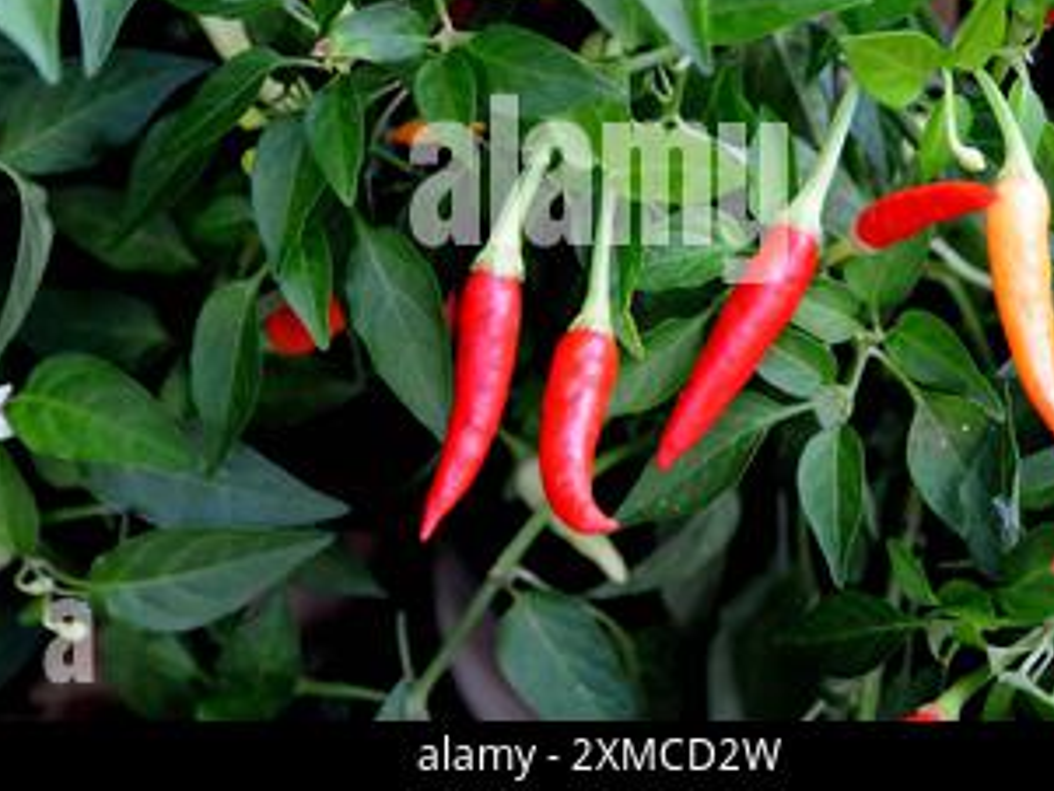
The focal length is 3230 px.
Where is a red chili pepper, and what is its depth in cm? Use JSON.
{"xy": [758, 302], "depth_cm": 55.0}
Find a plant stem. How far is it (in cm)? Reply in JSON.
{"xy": [477, 610], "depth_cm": 67.5}
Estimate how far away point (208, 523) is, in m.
0.644
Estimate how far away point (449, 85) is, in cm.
55.3
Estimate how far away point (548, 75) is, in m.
0.547
